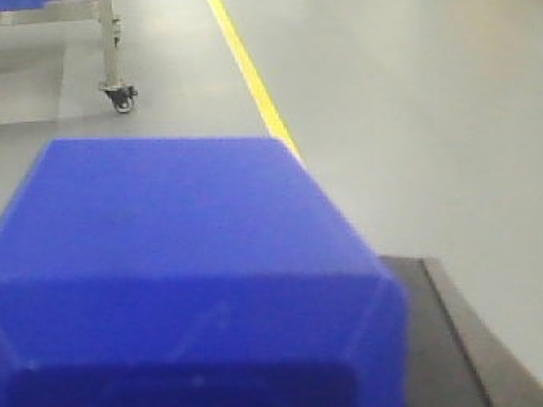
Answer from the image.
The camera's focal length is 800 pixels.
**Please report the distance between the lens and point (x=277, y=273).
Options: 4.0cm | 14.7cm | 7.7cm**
7.7cm

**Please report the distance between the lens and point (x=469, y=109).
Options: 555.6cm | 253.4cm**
253.4cm

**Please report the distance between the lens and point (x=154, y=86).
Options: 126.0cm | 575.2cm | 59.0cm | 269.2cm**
269.2cm

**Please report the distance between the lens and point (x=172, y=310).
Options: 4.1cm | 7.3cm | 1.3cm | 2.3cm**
7.3cm

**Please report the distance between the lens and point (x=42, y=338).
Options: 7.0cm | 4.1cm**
7.0cm

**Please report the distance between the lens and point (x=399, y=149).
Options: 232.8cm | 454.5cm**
232.8cm

